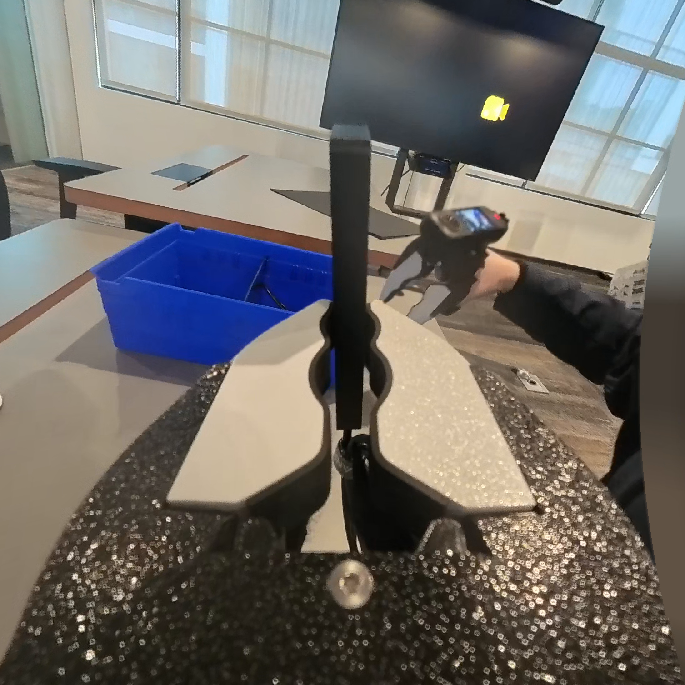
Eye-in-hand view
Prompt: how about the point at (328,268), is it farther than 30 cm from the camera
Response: Yes

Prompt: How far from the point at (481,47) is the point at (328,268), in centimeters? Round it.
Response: 259 cm

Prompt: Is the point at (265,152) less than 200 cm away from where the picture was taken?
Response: No

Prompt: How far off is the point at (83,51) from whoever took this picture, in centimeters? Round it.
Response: 323 cm

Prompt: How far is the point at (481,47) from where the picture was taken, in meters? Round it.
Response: 2.25 m

